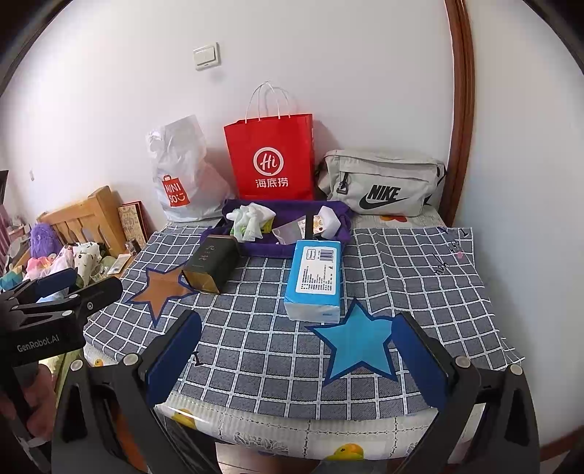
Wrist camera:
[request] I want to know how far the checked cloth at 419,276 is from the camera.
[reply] 422 millimetres.
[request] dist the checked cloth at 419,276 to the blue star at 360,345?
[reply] 208 millimetres.
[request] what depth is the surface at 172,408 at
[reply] 248 millimetres.
